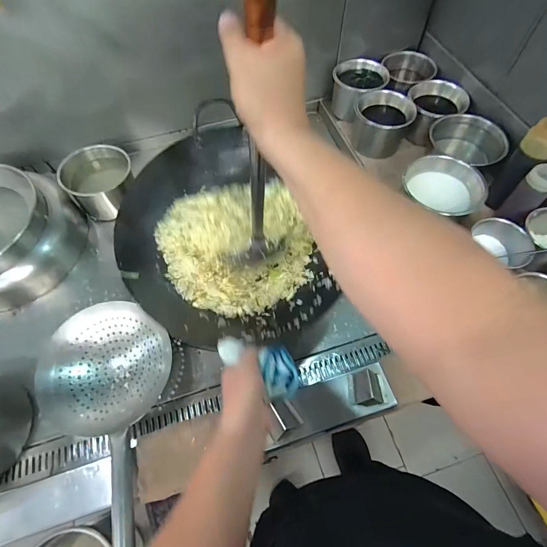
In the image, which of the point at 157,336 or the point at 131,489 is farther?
the point at 157,336

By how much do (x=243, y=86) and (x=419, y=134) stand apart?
2.360ft

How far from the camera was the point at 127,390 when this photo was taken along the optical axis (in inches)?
25.96

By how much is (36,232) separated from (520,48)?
3.758ft

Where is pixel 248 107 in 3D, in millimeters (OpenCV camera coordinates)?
(-24, -153, 302)

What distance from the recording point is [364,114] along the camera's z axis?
0.85 metres

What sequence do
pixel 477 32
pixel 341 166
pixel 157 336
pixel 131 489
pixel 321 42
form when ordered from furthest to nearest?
pixel 321 42, pixel 477 32, pixel 157 336, pixel 131 489, pixel 341 166

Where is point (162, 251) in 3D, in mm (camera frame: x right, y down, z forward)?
(-216, -42, 636)

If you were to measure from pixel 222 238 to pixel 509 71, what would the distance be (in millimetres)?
755

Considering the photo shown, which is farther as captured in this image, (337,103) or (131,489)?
(337,103)

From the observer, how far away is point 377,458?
1.18 meters

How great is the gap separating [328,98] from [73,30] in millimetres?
672

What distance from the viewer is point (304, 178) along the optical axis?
0.29 m

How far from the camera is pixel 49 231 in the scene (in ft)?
2.53

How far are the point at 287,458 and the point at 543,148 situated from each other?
3.937 ft

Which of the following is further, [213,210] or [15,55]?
[15,55]

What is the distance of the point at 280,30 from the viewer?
0.29 meters

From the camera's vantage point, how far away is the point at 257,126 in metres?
0.31

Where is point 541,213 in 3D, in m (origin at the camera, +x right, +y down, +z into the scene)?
(0.563, -0.126, 0.686)

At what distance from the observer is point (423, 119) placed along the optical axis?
0.84 metres

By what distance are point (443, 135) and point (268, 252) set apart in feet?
1.81

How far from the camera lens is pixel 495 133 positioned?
2.498 feet

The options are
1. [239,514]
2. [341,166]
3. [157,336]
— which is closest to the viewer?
[341,166]
